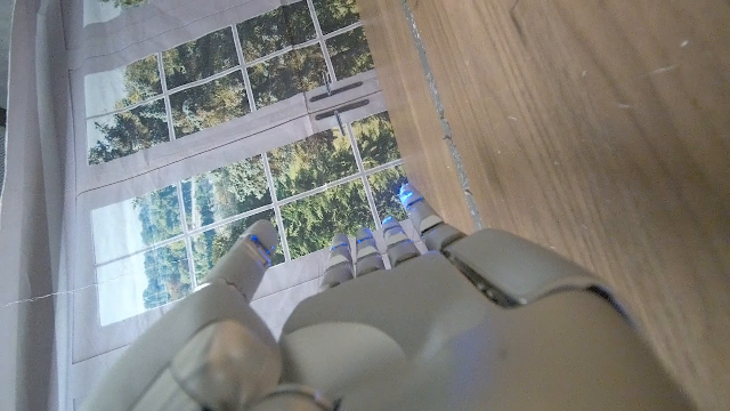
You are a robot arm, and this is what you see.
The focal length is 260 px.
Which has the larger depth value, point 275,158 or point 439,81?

Point 275,158.

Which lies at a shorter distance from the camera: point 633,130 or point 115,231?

Point 633,130.

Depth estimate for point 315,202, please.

~53.8 centimetres.

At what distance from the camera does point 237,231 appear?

~53.3 centimetres.

